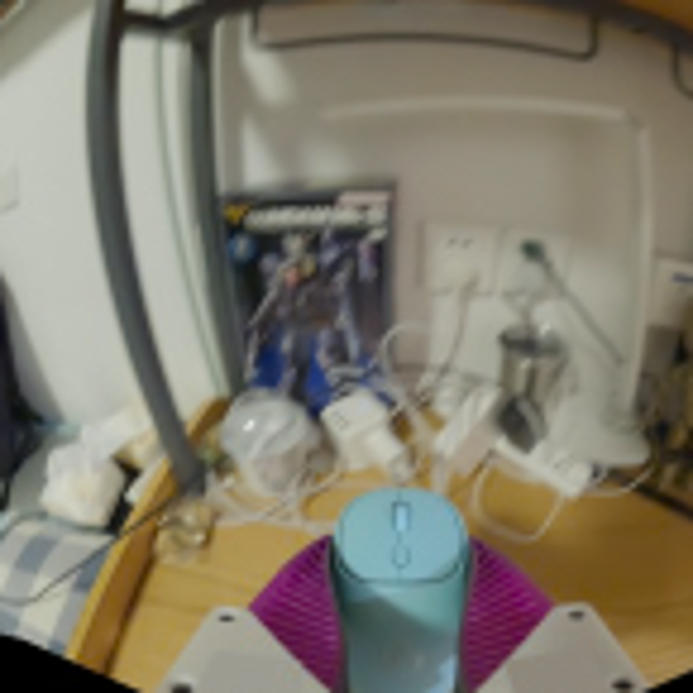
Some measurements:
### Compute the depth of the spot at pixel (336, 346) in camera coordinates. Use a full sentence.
Measured from the camera, the spot at pixel (336, 346) is 49.0 cm away.

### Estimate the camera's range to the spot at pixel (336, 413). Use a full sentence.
From where the picture was taken, the spot at pixel (336, 413) is about 48.5 cm away.

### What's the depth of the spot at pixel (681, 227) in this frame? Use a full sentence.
The z-distance from the camera to the spot at pixel (681, 227) is 39.3 cm.

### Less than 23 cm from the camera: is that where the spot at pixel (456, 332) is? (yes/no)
No

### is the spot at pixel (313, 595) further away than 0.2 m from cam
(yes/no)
No

